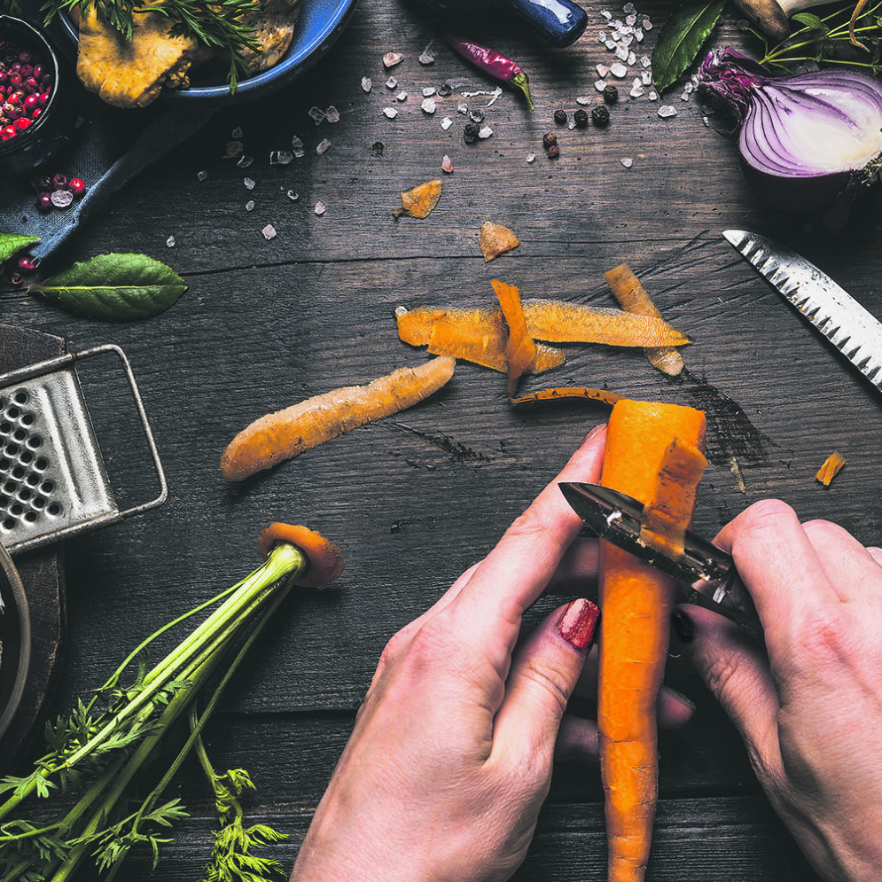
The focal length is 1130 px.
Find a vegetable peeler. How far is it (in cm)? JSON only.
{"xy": [683, 566], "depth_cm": 36.7}
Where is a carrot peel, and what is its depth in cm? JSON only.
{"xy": [328, 417], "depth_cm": 44.0}
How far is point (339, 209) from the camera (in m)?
0.45
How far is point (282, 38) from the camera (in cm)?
42.3
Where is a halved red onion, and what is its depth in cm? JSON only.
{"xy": [807, 133], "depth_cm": 42.8}
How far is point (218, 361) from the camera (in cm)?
44.6
